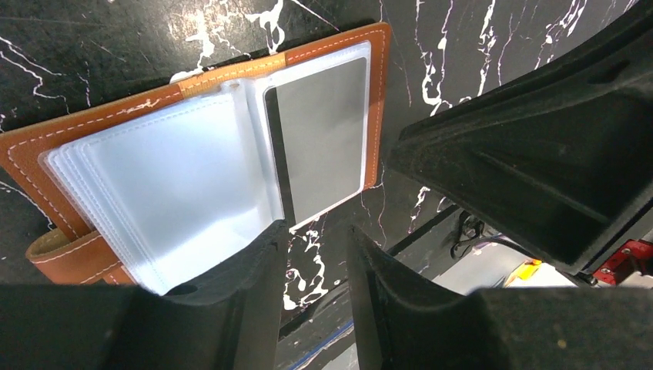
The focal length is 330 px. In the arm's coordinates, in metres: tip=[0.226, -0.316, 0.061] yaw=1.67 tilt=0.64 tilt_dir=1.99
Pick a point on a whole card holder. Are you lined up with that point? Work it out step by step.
Whole card holder: pixel (45, 146)
Going straight down, the gripper lands at: (279, 190)
Gap right in the picture ~ -0.077 m
Gap up in the picture ~ 0.052 m
Picture right, in the arm's axes = (cos(yaw), sin(yaw)) = (cos(1.67), sin(1.67)) = (-0.099, 0.995)
Picture up, in the arm's axes = (-sin(yaw), cos(yaw)) = (-0.995, -0.099)
Move = gap right * picture right + gap up * picture up = -0.077 * (-0.099, 0.995) + 0.052 * (-0.995, -0.099) = (-0.044, -0.082) m
Goal = tip + move = (0.226, -0.316) + (-0.044, -0.082) = (0.182, -0.398) m
Distance to move = sqrt((-0.044)**2 + (-0.082)**2) = 0.093 m
Lined up (within 0.02 m)? 0.093 >= 0.02, so no
